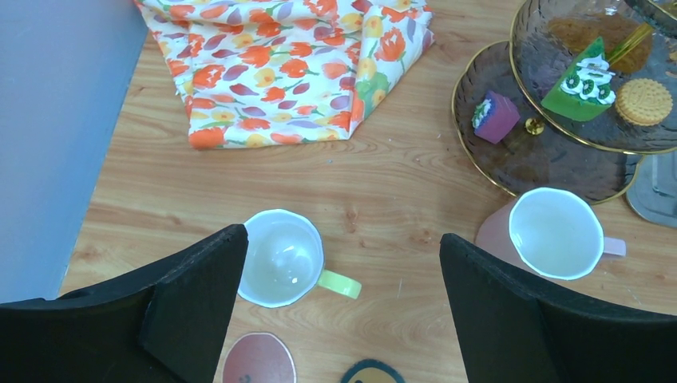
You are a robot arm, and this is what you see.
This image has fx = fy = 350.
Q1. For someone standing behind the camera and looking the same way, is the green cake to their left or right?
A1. Right

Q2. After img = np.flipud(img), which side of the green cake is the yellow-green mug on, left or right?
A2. Left

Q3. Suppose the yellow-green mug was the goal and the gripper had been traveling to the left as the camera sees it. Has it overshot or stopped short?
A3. Stopped short

